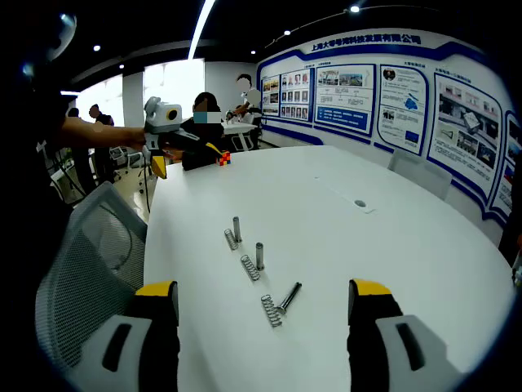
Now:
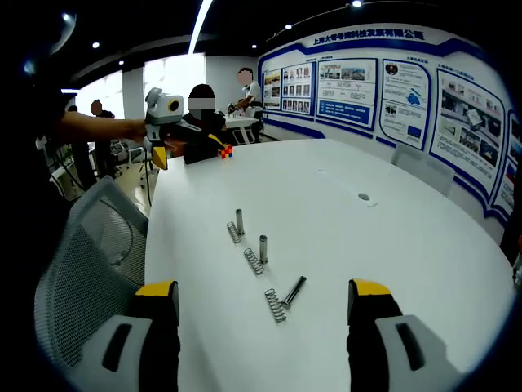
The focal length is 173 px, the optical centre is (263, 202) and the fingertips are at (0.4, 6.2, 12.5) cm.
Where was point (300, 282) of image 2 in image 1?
[296, 288]
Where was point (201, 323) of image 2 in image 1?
[201, 331]
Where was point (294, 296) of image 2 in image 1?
[289, 302]
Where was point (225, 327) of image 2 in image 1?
[223, 331]
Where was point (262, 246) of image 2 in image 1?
[258, 253]
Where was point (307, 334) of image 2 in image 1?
[302, 338]
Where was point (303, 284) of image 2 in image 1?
[298, 290]
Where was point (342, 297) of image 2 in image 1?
[339, 302]
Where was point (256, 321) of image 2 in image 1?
[252, 325]
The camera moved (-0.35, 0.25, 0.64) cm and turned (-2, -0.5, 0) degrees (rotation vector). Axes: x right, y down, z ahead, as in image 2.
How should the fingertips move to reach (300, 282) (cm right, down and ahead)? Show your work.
In image 1: (296, 288)
Lens distortion: small
Corrected for the turn = (296, 288) rotated by (2, 0.5, 0) degrees = (297, 281)
Parallax in x = 297 - 300 = -3 px, too small to triangulate
Depth by eye: about 24.0 cm
Right of the camera: about 5.6 cm
Down from the camera: about 12.3 cm
Offset = (right, down, depth) - fingertips = (5.6, 12.3, 24.0) - (0.4, 6.2, 12.5) = (5.2, 6.1, 11.5) cm
Between the fingers? no
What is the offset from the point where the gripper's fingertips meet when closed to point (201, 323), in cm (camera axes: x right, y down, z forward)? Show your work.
In image 1: (201, 331)
Lens distortion: too large to triangulate
Depth by eye: about 18.3 cm
Right of the camera: about -8.7 cm
Down from the camera: about 16.8 cm
Offset = (right, down, depth) - fingertips = (-8.7, 16.8, 18.3) - (0.4, 6.2, 12.5) = (-9.1, 10.6, 5.8) cm
Between the fingers? no
